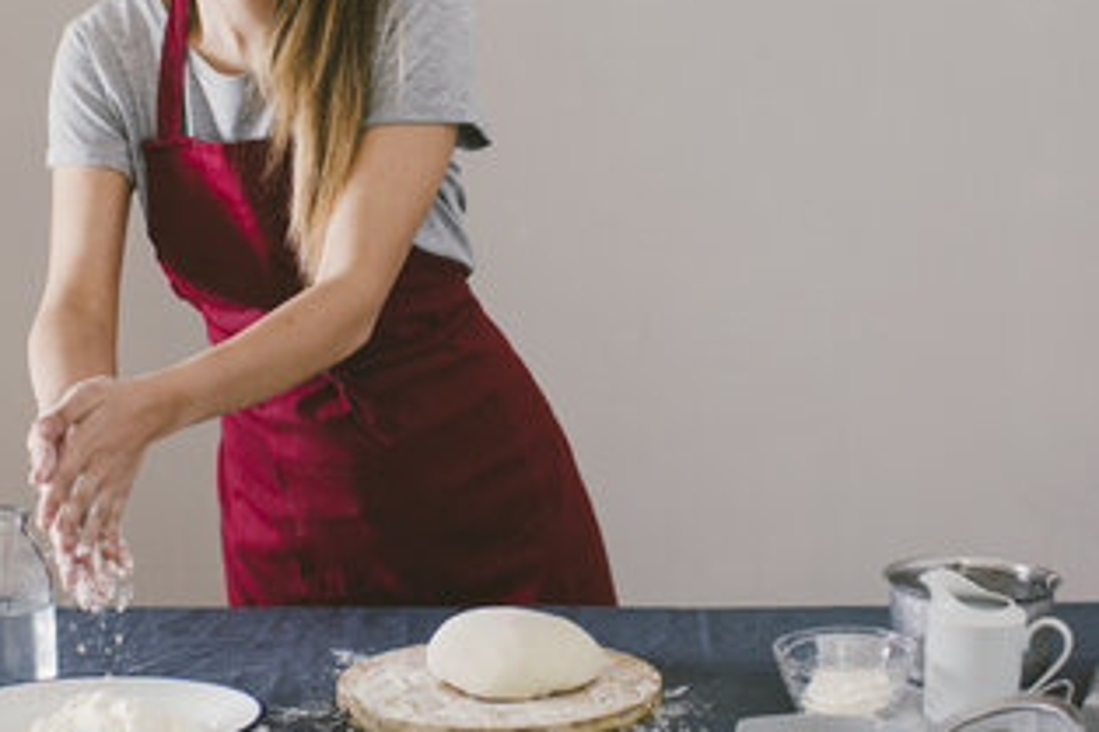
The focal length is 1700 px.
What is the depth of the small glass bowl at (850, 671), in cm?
132.5
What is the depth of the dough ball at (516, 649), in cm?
133.0
